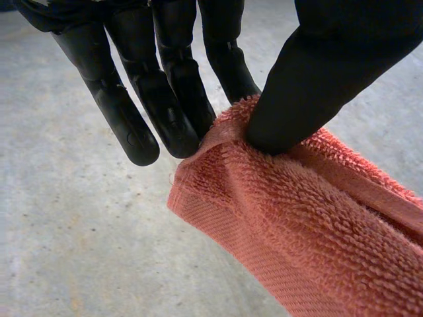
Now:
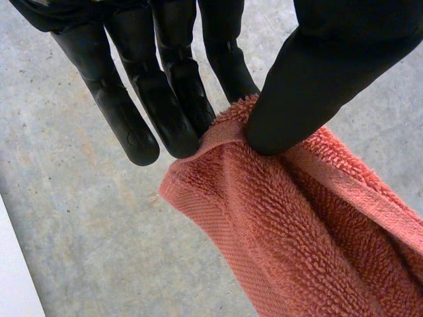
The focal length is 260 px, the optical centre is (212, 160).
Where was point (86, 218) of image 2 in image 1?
out of view
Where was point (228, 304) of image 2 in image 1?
out of view
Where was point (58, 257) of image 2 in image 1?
out of view
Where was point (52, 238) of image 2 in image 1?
out of view
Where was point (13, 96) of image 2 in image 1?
[10, 242]
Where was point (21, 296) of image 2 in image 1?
out of view
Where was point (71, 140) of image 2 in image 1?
[60, 292]
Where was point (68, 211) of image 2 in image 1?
out of view
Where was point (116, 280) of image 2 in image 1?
out of view
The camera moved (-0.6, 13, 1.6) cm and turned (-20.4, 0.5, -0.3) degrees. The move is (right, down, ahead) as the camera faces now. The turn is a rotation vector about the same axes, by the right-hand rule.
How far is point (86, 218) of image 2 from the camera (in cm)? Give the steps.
Match in image 1: out of view, so can't triangulate
Depth by eye ≈ 62.6 cm
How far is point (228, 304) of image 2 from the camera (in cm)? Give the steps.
Match in image 1: out of view, so can't triangulate
Depth by eye ≈ 62.4 cm
